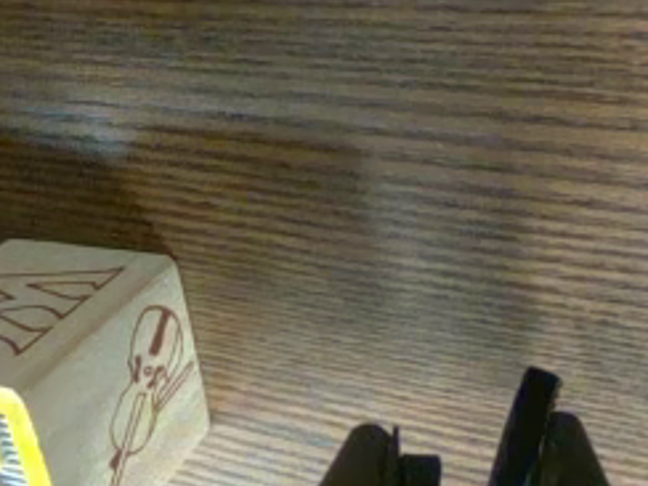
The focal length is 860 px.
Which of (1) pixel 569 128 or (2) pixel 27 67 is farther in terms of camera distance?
(2) pixel 27 67

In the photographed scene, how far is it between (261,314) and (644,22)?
6.4 cm

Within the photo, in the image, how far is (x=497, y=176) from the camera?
3.81 inches

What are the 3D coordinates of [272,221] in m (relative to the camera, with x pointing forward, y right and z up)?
(0.113, -0.006, 0.003)

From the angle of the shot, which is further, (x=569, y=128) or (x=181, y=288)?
(x=181, y=288)

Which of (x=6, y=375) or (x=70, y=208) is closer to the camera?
(x=6, y=375)

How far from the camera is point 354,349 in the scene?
4.62 inches

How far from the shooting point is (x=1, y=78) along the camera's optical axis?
0.121m

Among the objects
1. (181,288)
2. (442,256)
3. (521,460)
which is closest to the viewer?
(521,460)

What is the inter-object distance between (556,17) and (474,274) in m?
0.033

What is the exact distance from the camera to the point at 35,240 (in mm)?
132

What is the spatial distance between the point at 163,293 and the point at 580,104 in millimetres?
61

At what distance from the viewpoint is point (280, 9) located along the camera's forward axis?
98 mm

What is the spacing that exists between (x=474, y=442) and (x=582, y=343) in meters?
0.023

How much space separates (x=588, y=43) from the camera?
8.6 cm

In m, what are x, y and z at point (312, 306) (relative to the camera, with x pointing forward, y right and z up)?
(0.117, -0.001, -0.008)

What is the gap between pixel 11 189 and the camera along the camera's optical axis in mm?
130

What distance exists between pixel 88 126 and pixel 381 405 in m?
0.055

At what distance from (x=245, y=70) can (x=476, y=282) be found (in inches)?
1.50

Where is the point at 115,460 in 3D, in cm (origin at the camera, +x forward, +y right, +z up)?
(11.4, -2.6, -2.7)

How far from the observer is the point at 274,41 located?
10.1 centimetres

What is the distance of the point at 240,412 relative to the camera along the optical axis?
132 millimetres

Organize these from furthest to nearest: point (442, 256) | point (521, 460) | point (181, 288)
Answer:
point (181, 288) > point (442, 256) > point (521, 460)
